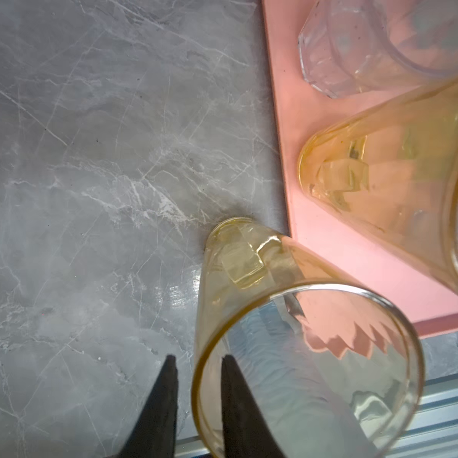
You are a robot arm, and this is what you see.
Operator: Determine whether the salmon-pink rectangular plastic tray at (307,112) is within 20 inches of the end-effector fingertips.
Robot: Yep
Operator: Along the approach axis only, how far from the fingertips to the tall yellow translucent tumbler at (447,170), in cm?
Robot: 0.8 centimeters along the approach axis.
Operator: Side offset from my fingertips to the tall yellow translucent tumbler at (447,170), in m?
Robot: It's 0.069 meters right.
